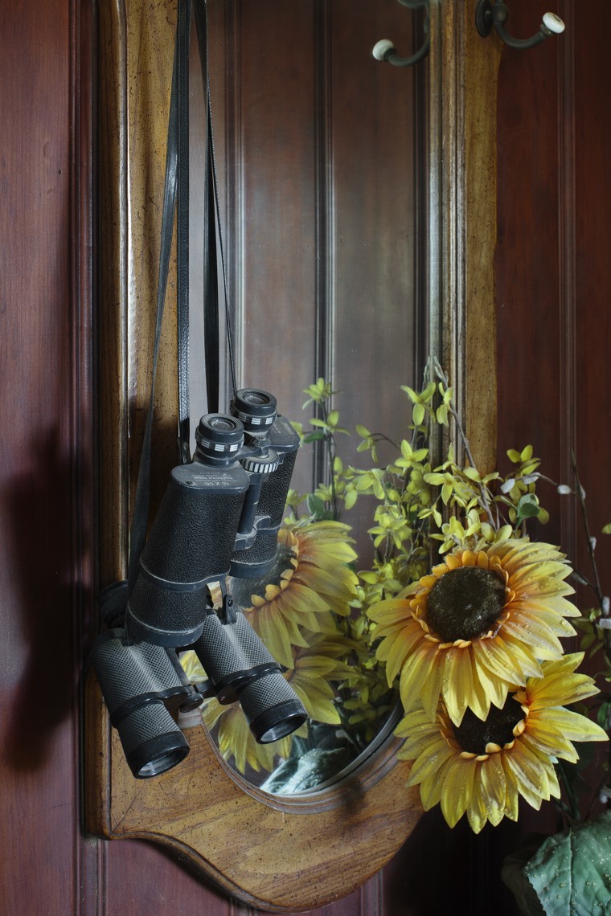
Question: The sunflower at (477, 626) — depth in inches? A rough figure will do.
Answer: 37

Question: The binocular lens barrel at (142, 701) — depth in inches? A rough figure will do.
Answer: 33

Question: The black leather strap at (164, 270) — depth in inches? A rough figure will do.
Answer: 34

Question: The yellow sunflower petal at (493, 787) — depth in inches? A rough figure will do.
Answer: 37

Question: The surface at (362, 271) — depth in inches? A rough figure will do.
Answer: 41

